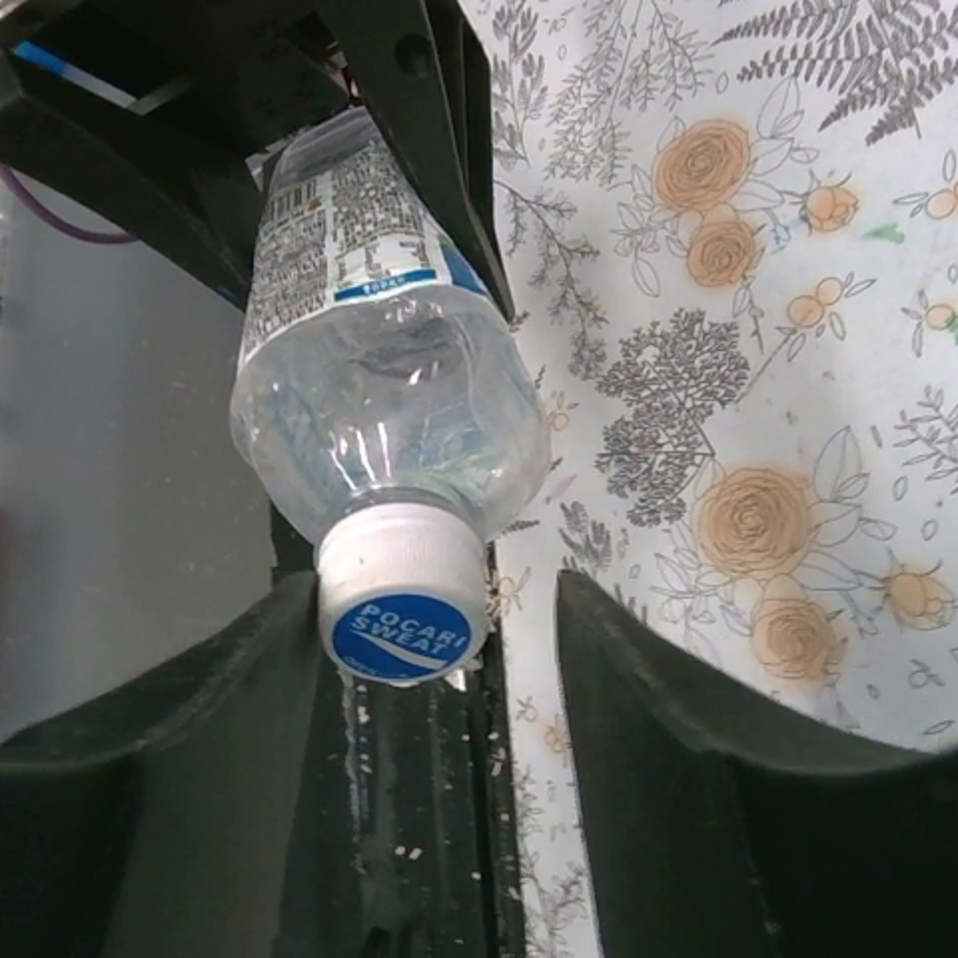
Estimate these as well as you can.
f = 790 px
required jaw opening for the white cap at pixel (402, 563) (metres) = 0.029
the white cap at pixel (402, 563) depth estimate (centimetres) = 13.1
